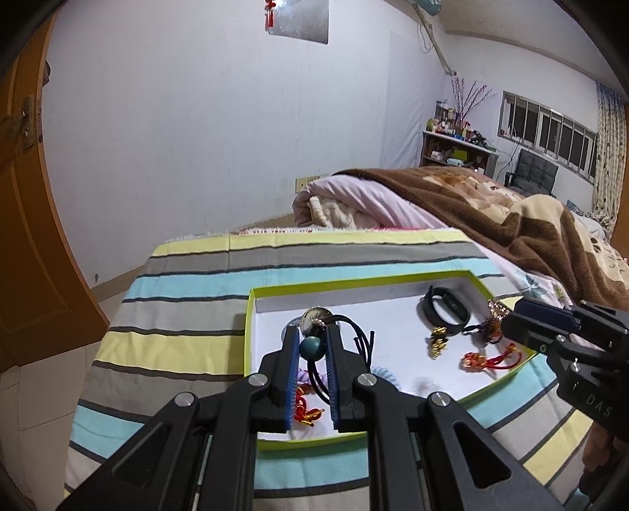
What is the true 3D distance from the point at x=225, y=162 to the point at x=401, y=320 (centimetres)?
112.2 centimetres.
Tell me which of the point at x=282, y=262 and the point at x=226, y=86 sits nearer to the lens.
The point at x=282, y=262.
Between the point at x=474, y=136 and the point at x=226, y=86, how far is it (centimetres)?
211.4 centimetres.
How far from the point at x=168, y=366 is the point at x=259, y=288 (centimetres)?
12.1 centimetres.
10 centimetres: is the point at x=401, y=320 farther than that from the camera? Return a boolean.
True
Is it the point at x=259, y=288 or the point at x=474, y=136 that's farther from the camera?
The point at x=474, y=136.
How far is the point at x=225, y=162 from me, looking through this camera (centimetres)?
105.4 centimetres.
